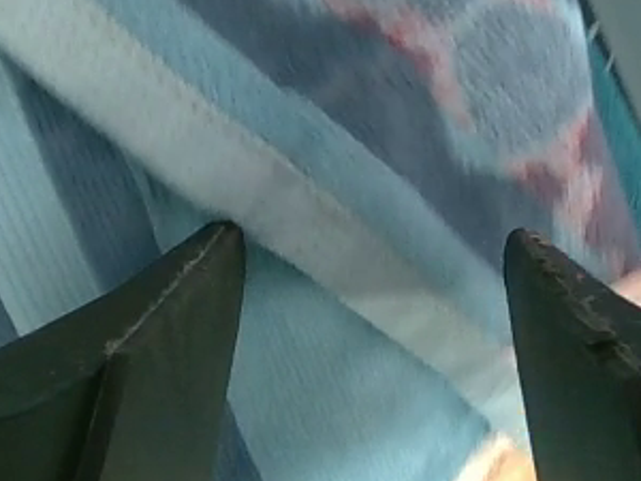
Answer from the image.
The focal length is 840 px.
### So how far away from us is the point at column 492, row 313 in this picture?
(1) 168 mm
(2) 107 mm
(1)

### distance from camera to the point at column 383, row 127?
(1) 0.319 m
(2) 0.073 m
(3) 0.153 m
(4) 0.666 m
(3)

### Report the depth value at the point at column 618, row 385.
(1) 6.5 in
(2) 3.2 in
(2)

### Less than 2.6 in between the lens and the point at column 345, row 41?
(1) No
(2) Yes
(1)

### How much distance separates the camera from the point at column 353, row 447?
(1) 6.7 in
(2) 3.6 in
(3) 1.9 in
(1)

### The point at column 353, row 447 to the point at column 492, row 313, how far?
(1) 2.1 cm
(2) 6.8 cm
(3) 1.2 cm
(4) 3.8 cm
(4)

